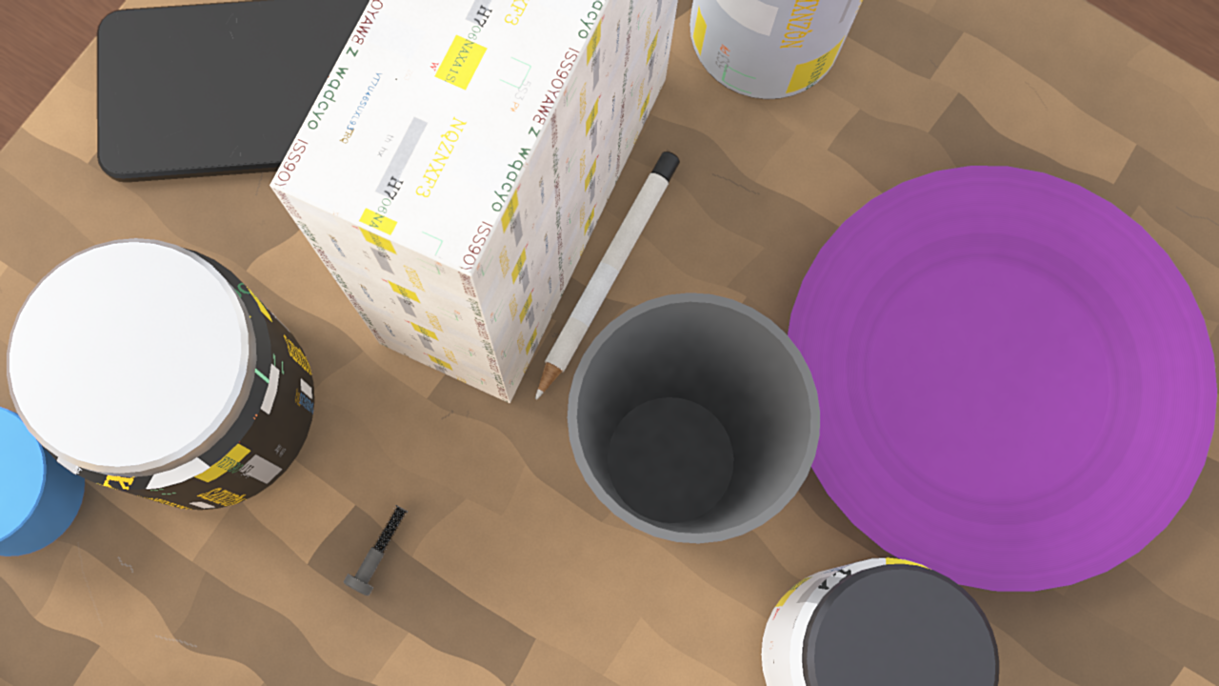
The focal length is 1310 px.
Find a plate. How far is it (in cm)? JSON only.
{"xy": [1005, 377], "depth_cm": 53.8}
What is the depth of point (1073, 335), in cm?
54.2
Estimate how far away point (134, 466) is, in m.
0.425
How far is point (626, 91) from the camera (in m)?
0.469
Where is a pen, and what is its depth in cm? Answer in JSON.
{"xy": [609, 269], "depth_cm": 53.9}
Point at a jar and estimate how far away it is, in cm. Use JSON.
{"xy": [159, 375], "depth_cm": 43.1}
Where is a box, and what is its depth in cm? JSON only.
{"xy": [471, 166], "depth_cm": 34.9}
